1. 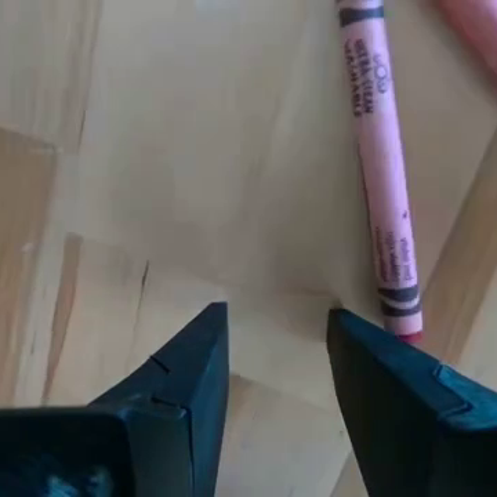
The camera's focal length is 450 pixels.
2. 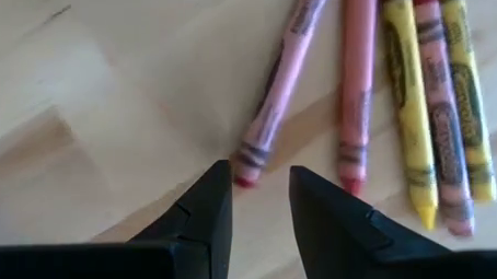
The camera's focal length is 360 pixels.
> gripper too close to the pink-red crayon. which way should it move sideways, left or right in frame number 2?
left
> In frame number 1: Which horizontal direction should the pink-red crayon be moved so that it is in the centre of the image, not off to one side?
left
